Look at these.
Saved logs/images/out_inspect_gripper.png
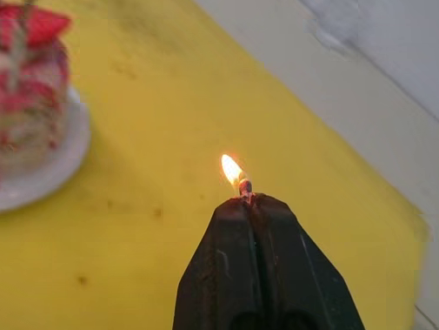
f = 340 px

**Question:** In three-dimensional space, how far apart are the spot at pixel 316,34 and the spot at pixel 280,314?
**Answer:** They're about 486 millimeters apart.

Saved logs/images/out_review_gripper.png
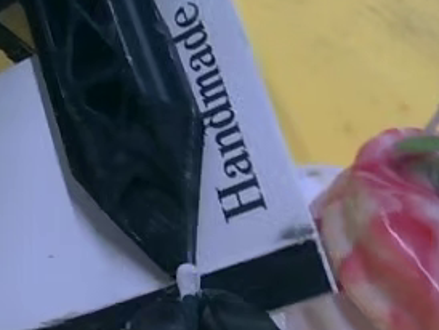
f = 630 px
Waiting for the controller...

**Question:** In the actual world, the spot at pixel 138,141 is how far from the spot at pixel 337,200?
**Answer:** It's about 102 millimeters.

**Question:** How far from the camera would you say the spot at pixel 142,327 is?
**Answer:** Close to 84 millimeters.

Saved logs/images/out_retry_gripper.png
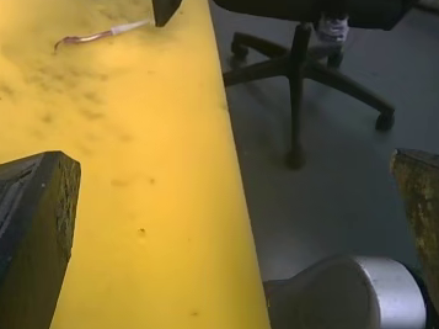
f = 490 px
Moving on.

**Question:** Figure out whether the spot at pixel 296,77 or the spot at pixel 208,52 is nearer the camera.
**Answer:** The spot at pixel 208,52 sits closer.

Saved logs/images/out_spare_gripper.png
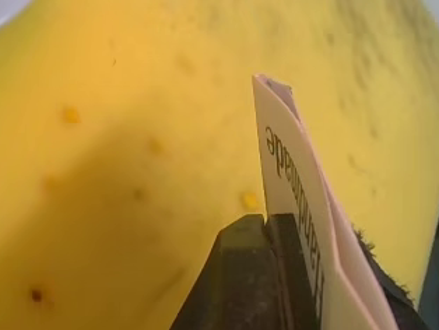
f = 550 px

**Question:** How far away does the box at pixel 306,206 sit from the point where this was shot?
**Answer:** Estimated at 76 millimeters.

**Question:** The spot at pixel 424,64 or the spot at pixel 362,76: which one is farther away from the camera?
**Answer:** It would be the spot at pixel 424,64.

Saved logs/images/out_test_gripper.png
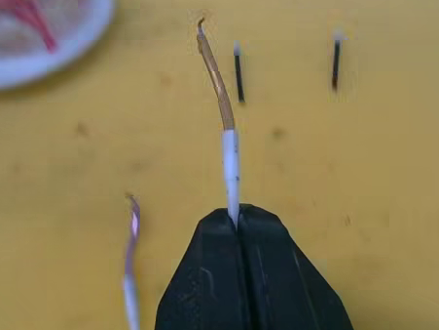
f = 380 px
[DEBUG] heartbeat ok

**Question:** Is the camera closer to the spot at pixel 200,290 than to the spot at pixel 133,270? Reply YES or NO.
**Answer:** YES

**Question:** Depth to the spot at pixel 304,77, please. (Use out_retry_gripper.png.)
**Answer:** 1391 millimeters or so.

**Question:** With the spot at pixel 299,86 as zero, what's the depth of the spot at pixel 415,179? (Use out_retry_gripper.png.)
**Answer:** Approximately -1258 millimeters.

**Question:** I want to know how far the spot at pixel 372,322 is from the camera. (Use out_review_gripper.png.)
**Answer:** Looks like 188 millimeters.

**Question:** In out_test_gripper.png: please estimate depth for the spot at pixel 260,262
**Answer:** Looks like 71 millimeters.

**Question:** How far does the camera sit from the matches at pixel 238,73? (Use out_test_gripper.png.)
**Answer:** The camera is 212 millimeters from the matches at pixel 238,73.

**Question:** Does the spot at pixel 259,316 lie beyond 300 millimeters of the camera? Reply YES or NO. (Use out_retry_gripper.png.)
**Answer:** NO

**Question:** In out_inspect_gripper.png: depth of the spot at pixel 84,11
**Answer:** 293 millimeters or so.

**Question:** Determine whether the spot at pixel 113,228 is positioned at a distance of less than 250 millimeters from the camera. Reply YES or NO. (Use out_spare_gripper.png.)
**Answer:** YES

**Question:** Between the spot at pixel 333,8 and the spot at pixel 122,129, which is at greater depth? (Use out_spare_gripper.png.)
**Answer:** The spot at pixel 333,8 is deeper.

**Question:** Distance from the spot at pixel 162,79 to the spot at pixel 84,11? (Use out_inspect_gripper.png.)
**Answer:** Best guess: 91 millimeters.

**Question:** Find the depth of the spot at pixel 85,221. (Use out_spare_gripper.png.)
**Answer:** I'd say 113 millimeters.

